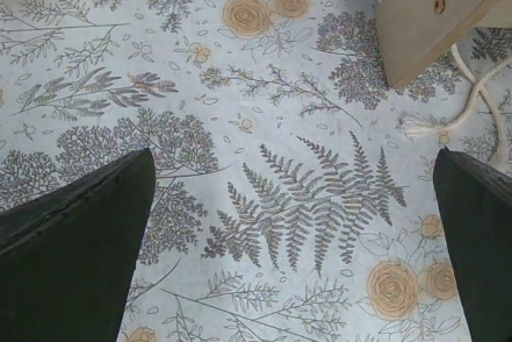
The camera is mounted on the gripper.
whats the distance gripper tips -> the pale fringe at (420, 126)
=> Right now, the pale fringe at (420, 126) is 281 millimeters from the gripper tips.
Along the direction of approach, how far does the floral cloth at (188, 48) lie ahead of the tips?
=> Along the gripper's pointing direction, the floral cloth at (188, 48) lies ahead of the fingertips by 197 millimeters.
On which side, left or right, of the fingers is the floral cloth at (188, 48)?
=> Relative to my fingers, the floral cloth at (188, 48) is on my left.
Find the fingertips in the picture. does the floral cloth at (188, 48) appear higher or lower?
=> In the picture, the floral cloth at (188, 48) appears higher than the fingertips.
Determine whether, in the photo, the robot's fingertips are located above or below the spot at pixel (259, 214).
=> In the photo, the robot's fingertips are above the spot at pixel (259, 214).
